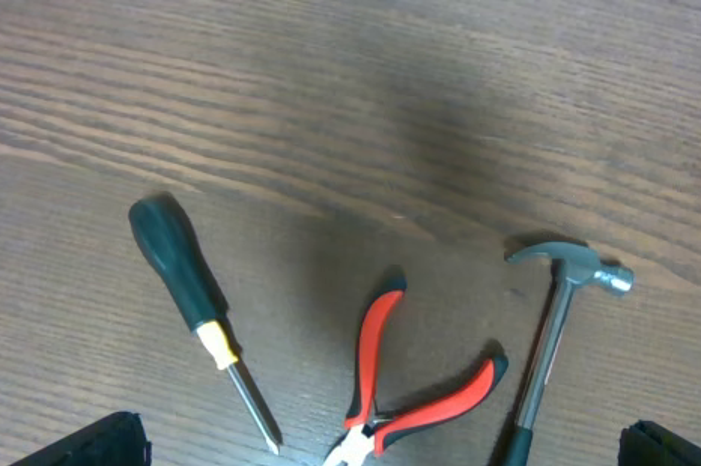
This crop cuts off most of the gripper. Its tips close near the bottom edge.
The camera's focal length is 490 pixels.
jaw tip to the pliers distance (millimetres): 158
